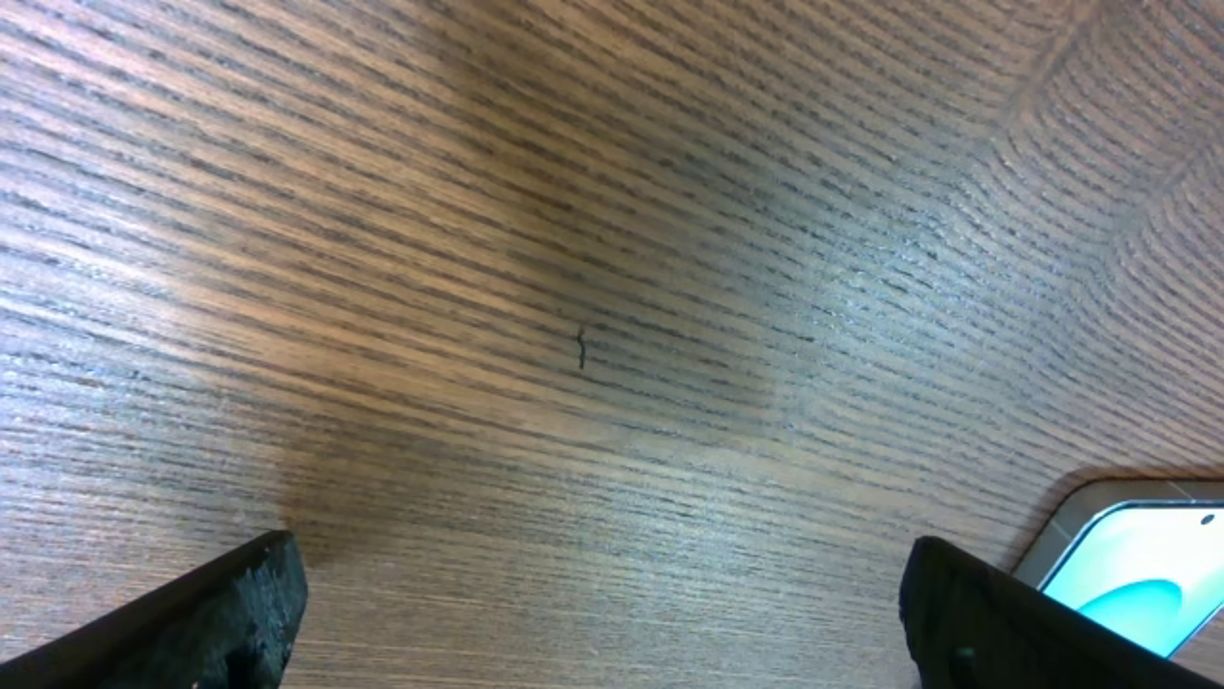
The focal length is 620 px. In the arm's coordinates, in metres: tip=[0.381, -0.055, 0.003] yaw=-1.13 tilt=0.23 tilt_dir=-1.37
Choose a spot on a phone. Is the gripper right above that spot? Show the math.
Phone: pixel (1123, 561)
Spot straight below the gripper: (588, 499)
Offset right in the picture ≈ 0.125 m
Offset up in the picture ≈ -0.037 m
Picture right, in the arm's axes = (cos(yaw), sin(yaw)) = (cos(-1.13), sin(-1.13)) = (0.427, -0.904)
Picture up, in the arm's axes = (-sin(yaw), cos(yaw)) = (0.904, 0.427)
Move = offset right × picture right + offset up × picture up = 0.125 × (0.427, -0.904) + (-0.037) × (0.904, 0.427) = (0.020, -0.129) m
Target = tip + move = (0.381, -0.055) + (0.020, -0.129) = (0.401, -0.184) m
Length of the move = √(0.020² + (-0.129)²) = 0.131 m
Lined up (within 0.02 m)? 0.131 ≥ 0.02, so no
